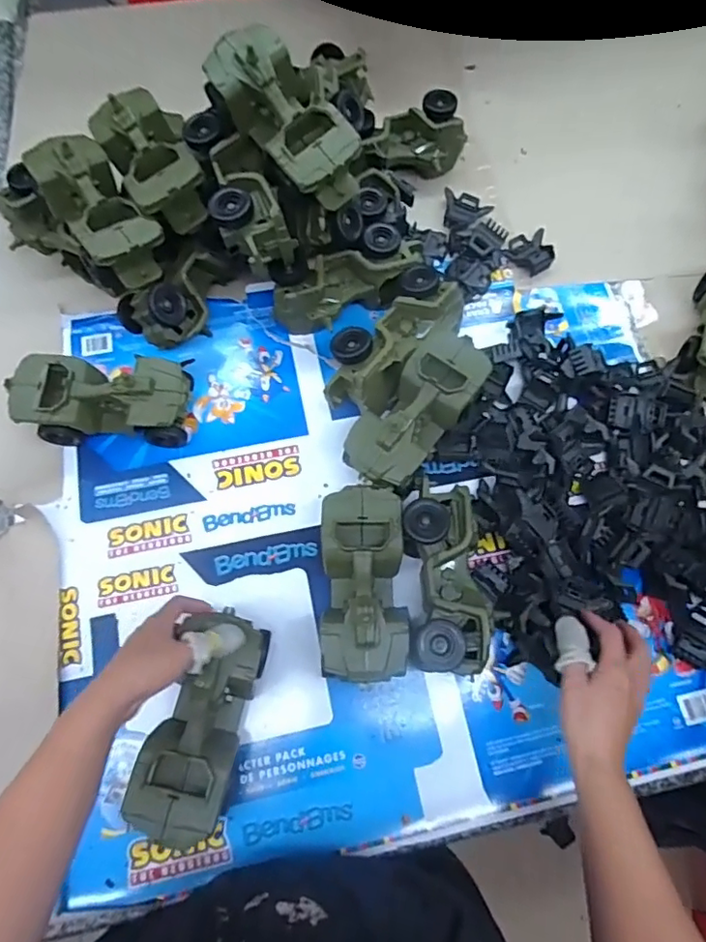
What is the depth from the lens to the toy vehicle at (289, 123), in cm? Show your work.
Edges: (213, 46), (358, 189)
True size across the view ~ 20.0 cm
Size in the image = sqrt((358 - 213)**2 + (189 - 46)**2) = 204 px
Focal length ~ 560 px
Distance from the camera = focal length * true size / size in the image = 560 * 20.0 / 204 = 54.9 cm
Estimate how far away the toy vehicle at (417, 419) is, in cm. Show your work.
Edges: (470, 340), (361, 477)
True size across the view ~ 18.5 cm
Size in the image = sqrt((470 - 361)**2 + (477 - 340)**2) = 175 px
Distance from the camera = focal length * true size / size in the image = 560 * 18.5 / 175 = 59.2 cm
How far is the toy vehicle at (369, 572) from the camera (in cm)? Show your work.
Edges: (363, 485), (363, 682)
True size across the view ~ 19.1 cm
Size in the image = 682 - 485 = 197 px
Distance from the camera = focal length * true size / size in the image = 560 * 19.1 / 197 = 54.3 cm
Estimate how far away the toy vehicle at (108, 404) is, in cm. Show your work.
Edges: (5, 389), (192, 396)
True size across the view ~ 20.2 cm
Size in the image = sqrt((192 - 5)**2 + (396 - 389)**2) = 187 px
Distance from the camera = focal length * true size / size in the image = 560 * 20.2 / 187 = 60.5 cm
